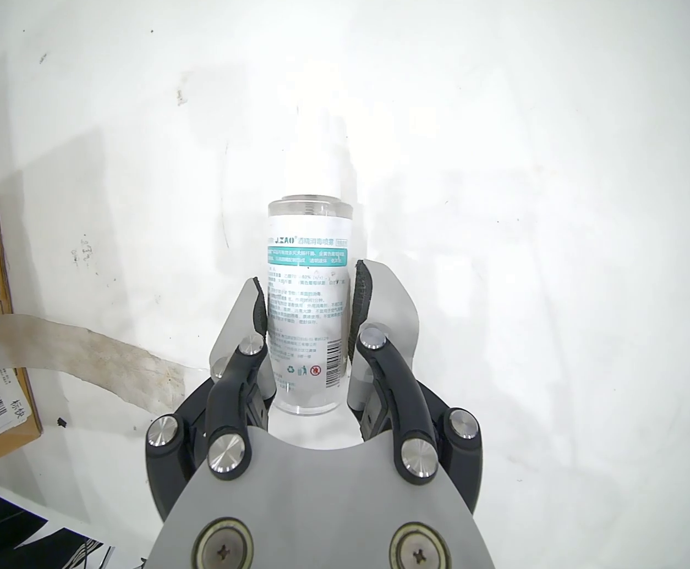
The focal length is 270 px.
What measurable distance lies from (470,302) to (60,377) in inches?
12.48

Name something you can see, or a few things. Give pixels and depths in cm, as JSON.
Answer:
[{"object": "white printed label", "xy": [306, 240], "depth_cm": 9.1}]

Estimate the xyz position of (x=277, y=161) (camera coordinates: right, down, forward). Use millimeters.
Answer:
(-41, -70, 147)

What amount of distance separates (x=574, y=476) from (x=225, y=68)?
0.995 feet

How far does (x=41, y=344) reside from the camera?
20.0cm

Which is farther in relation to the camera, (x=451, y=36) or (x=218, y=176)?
(x=218, y=176)

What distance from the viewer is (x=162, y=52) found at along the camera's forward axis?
0.151 m

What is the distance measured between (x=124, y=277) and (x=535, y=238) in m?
0.253

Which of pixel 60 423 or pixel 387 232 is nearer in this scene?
pixel 387 232

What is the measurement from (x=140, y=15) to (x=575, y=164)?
27.9cm

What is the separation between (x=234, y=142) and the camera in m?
0.150

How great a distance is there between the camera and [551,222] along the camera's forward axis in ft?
0.415

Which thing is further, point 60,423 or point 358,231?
point 60,423

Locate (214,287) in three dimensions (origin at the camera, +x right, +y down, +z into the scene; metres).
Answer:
(-0.084, 0.003, 0.164)

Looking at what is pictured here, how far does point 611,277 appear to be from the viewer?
0.409 feet

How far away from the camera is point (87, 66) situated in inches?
6.41

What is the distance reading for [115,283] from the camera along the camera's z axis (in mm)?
178

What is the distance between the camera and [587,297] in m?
0.127
